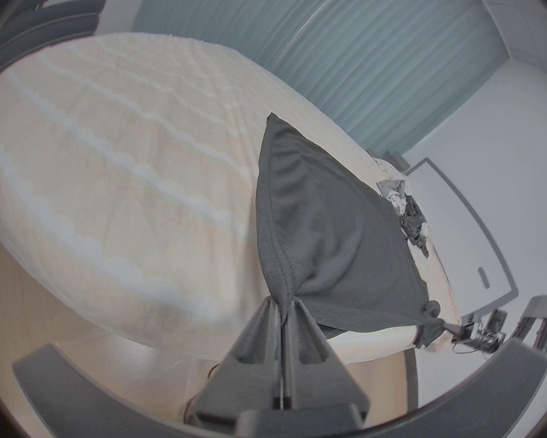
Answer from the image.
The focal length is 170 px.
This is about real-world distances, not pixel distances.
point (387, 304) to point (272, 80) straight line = 41.4 inches
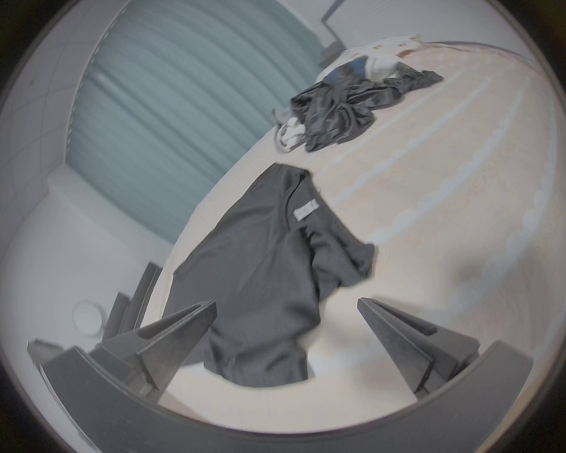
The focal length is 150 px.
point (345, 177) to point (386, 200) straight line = 2.9 inches
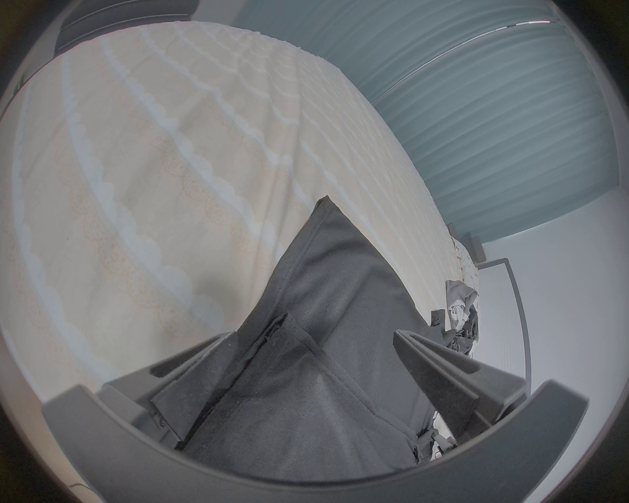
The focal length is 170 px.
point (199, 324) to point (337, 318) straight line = 4.8 inches
